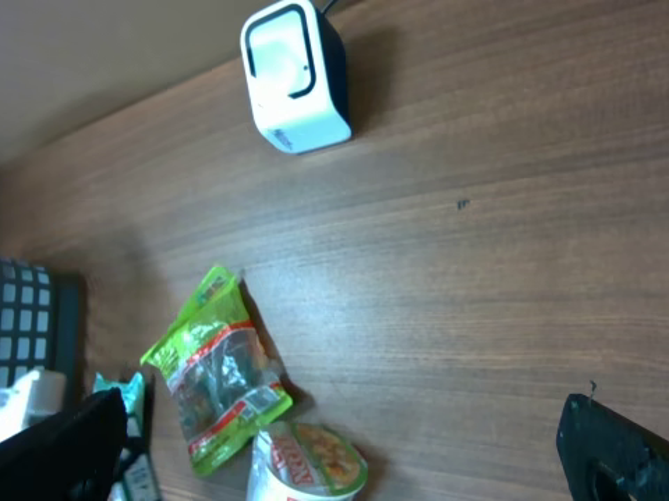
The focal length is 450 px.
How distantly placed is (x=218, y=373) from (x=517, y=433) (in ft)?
0.92

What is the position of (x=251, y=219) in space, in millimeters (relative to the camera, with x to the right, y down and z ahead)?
(-93, -35, 513)

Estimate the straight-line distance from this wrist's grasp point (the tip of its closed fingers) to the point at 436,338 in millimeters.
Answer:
298

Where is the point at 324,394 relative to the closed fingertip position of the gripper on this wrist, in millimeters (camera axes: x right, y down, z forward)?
(-11, 101, 330)

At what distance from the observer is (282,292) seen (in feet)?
1.55

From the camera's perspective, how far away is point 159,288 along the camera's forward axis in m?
0.57

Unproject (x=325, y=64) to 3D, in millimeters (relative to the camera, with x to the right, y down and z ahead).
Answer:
(-8, -170, 412)

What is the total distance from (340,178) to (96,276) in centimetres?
41.1

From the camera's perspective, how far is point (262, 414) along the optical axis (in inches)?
16.64

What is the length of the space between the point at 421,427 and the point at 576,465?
30.4cm

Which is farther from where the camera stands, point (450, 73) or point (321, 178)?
point (321, 178)

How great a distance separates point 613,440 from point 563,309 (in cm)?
28.5

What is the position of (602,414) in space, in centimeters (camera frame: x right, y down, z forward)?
(4.8, 3.0, 8.0)

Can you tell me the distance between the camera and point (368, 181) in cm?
44.1

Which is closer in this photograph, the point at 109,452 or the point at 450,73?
the point at 109,452

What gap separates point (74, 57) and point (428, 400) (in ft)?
1.95

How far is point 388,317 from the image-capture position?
1.329 feet

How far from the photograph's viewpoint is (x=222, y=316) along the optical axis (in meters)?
0.46

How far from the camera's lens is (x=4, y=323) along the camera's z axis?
567mm

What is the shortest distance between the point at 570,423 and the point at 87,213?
2.447ft

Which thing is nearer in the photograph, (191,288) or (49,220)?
(191,288)

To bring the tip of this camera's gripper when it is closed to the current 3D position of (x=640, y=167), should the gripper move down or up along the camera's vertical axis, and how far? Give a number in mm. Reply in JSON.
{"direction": "up", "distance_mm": 95}

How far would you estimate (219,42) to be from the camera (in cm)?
55.7

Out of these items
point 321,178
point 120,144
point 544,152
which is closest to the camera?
point 544,152

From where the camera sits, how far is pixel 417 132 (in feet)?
1.38

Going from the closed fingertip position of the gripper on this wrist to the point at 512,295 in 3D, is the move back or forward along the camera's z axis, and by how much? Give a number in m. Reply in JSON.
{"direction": "forward", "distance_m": 0.259}

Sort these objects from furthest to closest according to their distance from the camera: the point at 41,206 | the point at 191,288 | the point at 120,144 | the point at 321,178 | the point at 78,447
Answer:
the point at 41,206, the point at 120,144, the point at 191,288, the point at 321,178, the point at 78,447
